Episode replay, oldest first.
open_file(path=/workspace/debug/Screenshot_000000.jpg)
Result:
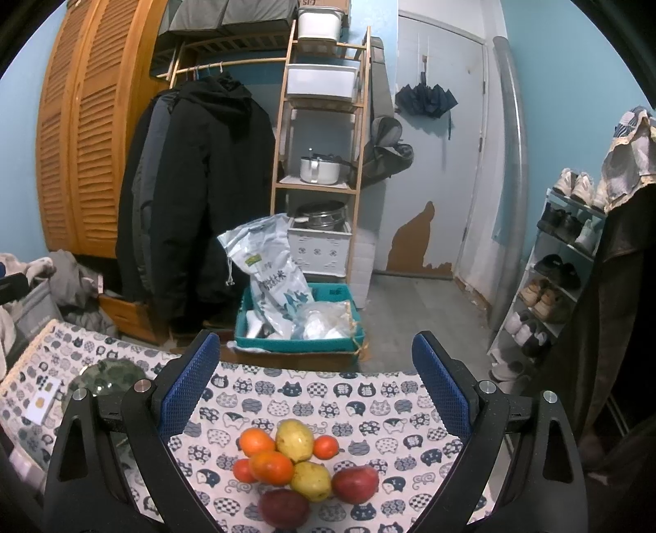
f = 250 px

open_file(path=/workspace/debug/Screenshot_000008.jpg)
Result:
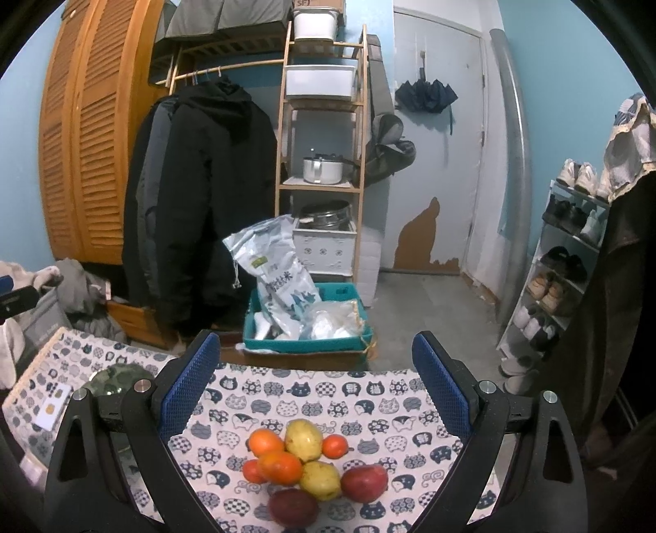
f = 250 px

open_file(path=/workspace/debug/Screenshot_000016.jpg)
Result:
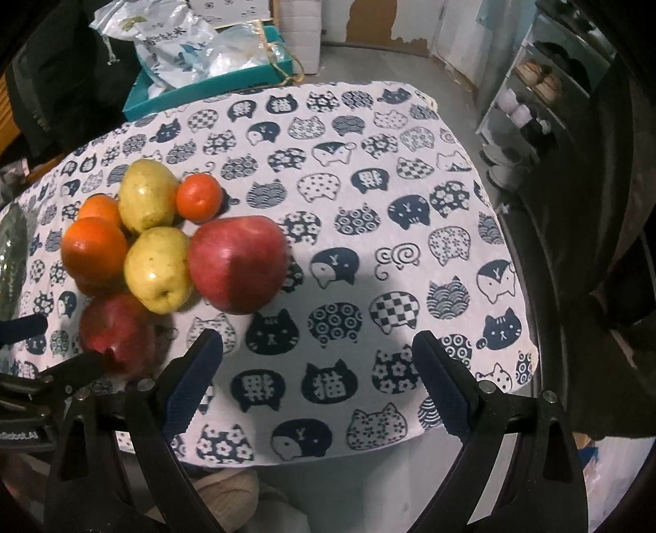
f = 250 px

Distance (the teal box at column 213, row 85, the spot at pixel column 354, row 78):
0.88 meters.
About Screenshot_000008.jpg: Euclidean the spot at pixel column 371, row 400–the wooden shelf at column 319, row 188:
0.66 meters.
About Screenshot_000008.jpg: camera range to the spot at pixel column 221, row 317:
1.00 meters.
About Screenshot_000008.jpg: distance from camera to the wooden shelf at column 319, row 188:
0.83 meters.
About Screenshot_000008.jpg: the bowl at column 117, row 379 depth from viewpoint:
0.40 meters.
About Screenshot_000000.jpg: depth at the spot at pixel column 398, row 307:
1.46 meters.
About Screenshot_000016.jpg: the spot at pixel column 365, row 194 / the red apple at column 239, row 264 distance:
0.15 meters.
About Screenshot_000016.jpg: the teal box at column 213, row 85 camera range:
0.35 meters.
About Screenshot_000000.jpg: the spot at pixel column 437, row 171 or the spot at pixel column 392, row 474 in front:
The spot at pixel column 392, row 474.
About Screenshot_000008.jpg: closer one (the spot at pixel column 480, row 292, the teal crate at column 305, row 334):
The teal crate at column 305, row 334.
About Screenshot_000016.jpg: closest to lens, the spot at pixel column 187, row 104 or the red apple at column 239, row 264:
The red apple at column 239, row 264.
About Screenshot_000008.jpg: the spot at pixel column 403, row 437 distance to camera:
0.37 meters.
